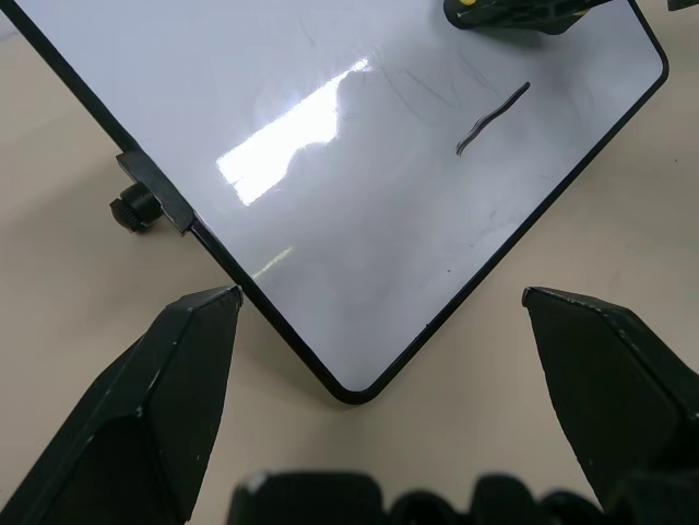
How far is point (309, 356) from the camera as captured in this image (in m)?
0.158

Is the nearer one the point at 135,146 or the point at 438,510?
the point at 438,510

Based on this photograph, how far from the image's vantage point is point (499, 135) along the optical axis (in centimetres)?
20.3

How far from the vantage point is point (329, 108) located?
172 millimetres

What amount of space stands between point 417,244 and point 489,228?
3.9cm

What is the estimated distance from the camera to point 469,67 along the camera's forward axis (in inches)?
7.93

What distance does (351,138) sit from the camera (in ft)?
0.571

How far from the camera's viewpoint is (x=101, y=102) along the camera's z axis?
142 mm

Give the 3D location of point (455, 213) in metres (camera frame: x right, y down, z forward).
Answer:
(0.046, -0.022, 0.188)

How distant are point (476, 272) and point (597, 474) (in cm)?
11.8

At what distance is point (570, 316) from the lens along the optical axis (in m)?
0.086

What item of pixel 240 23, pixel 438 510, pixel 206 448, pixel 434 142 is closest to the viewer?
pixel 438 510

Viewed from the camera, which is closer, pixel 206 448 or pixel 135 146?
pixel 206 448

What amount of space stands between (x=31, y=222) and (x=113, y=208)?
15.9cm

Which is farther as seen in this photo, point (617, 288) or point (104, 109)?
point (617, 288)

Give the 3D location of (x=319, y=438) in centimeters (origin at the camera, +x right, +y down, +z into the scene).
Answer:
(-1.1, 6.5, 15.9)

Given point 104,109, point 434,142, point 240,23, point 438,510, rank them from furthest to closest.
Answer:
point 434,142
point 240,23
point 104,109
point 438,510

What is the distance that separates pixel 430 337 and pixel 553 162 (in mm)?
111

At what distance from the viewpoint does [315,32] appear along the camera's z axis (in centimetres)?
17.4

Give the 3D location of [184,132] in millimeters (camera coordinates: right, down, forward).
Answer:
(-58, -46, 151)

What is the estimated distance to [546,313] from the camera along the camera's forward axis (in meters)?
0.096

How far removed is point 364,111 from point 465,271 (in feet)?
0.263

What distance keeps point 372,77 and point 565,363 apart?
141 millimetres
